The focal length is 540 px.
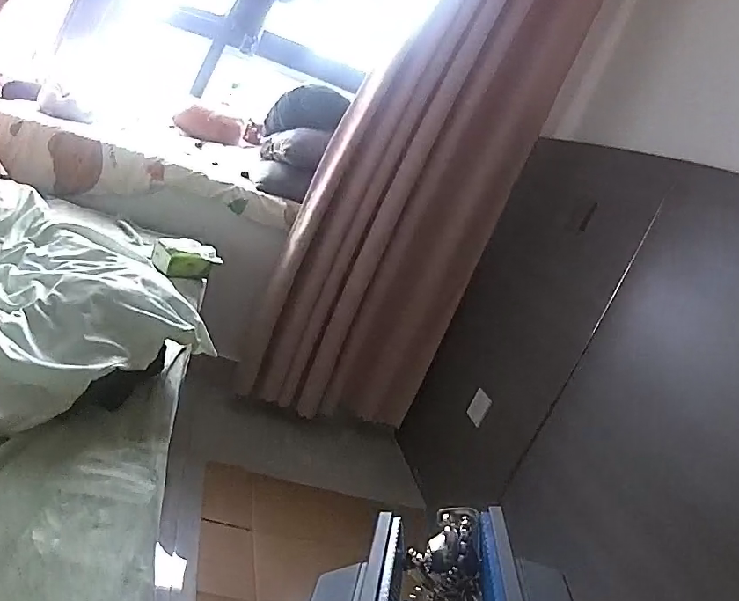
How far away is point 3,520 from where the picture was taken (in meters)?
0.42

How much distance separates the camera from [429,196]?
1588 millimetres

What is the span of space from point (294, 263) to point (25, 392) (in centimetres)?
107.7

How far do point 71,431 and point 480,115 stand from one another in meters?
1.40

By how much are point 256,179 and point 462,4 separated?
84.3 cm

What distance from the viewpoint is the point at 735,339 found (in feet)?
2.63

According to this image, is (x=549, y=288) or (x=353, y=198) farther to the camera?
(x=353, y=198)

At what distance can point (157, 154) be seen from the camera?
5.123 ft

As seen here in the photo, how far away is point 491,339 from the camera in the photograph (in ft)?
5.14

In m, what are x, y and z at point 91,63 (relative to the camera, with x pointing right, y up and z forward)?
(-1.321, 1.149, 2.138)

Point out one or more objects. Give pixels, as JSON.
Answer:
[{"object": "silver chain necklace", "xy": [445, 575]}]

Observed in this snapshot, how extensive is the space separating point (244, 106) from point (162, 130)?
503mm

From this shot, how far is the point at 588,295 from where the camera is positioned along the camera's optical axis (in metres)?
1.23

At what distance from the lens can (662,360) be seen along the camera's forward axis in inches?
37.43

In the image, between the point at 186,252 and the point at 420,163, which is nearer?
the point at 186,252

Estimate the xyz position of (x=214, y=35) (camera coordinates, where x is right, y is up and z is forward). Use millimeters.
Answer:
(-751, 1256, 2262)

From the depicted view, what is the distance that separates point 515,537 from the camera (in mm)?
1157

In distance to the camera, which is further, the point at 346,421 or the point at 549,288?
the point at 346,421
